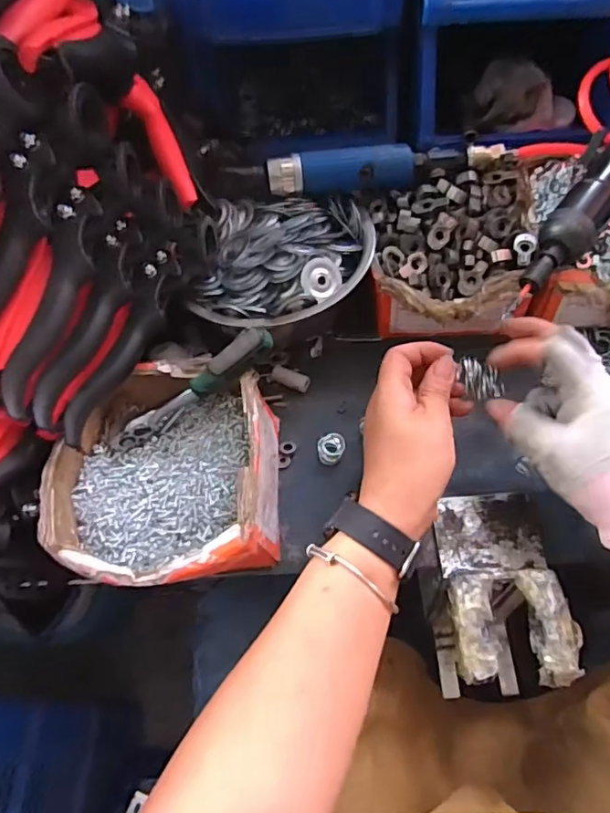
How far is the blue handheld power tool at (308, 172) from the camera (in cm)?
47.3
